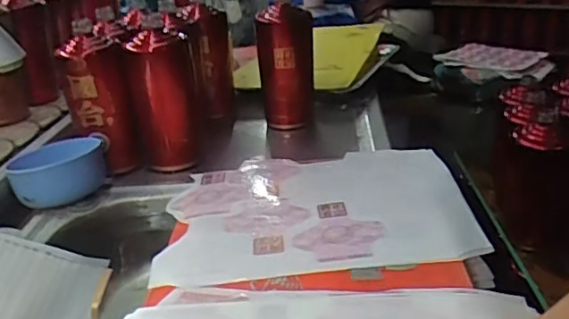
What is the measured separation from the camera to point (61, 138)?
65.7 centimetres

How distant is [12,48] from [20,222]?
1.040ft

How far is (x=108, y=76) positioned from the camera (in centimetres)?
64.1

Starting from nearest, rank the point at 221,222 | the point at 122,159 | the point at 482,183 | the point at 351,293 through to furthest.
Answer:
the point at 351,293, the point at 221,222, the point at 122,159, the point at 482,183

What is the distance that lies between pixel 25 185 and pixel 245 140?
39.4cm

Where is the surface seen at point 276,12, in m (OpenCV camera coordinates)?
(-0.010, -0.175, 0.668)

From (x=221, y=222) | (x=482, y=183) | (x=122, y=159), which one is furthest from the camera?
(x=482, y=183)

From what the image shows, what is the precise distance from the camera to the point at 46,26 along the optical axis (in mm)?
761

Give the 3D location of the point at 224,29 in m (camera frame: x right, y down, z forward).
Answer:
(-0.086, -0.188, 0.811)

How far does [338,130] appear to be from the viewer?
826 millimetres

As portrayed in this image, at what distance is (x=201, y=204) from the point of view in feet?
2.006

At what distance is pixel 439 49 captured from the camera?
1.910 m

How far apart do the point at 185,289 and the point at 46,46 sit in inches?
18.91

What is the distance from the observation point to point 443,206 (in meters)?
0.557

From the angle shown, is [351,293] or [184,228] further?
[184,228]

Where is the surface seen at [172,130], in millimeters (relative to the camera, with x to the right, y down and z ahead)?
(-141, -36, 712)

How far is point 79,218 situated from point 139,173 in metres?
0.105

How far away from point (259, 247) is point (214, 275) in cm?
5.3

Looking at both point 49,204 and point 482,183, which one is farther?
point 482,183

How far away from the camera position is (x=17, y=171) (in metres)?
0.589

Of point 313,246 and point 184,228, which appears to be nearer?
point 313,246

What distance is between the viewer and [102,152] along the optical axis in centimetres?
67.0

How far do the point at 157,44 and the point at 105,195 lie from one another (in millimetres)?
187
